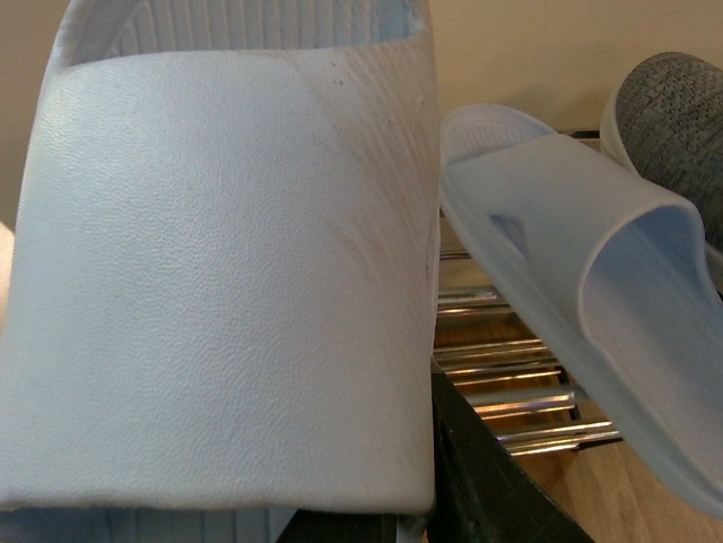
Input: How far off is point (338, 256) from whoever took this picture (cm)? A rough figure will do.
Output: 7
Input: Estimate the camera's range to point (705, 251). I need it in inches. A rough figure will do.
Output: 9
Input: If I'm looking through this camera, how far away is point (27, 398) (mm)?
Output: 61
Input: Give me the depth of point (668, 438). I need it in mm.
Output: 188
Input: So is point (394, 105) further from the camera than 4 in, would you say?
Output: no
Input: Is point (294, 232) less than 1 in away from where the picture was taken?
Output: no
